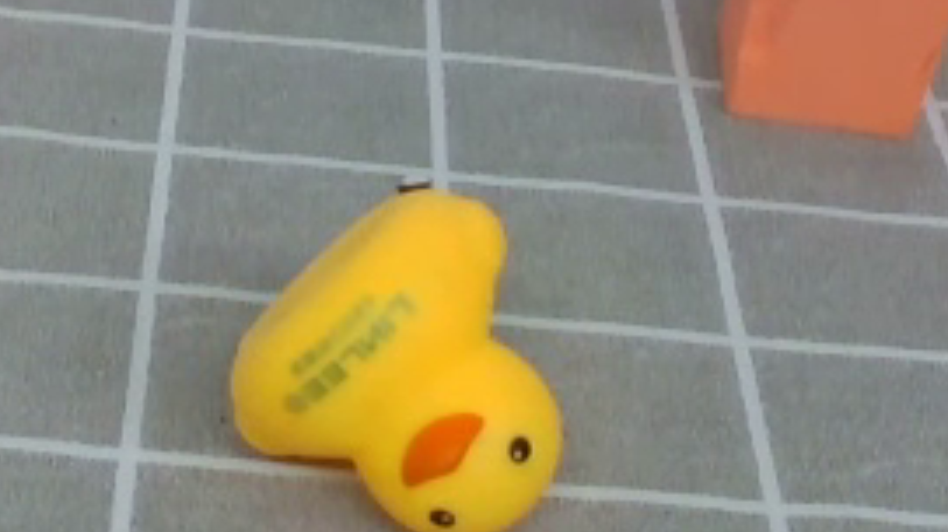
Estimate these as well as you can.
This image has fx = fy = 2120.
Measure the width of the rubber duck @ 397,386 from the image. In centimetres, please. 4.5
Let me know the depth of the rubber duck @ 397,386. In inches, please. 11.7
